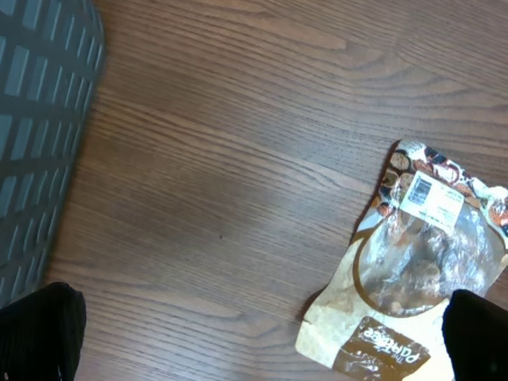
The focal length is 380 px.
Range to the white label located at x=431, y=202? Measure in m. Round it.
Answer:
The white label located at x=431, y=202 sits about 0.35 metres away.
What's the actual width across the white label located at x=431, y=202? Measure in m. Round it.
Answer:
About 0.05 metres.
